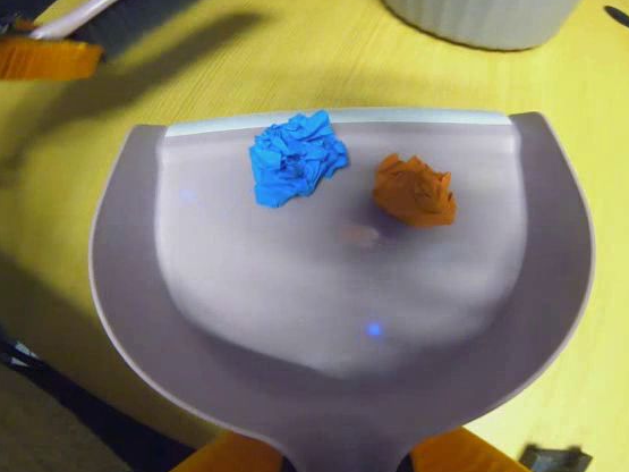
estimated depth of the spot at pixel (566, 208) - 12.8 centimetres.
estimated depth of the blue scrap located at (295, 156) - 17.4 centimetres.
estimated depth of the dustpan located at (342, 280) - 16.6 centimetres.
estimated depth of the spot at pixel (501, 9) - 19.7 centimetres.
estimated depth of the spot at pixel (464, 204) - 16.4 centimetres.
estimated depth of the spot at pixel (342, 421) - 11.8 centimetres.
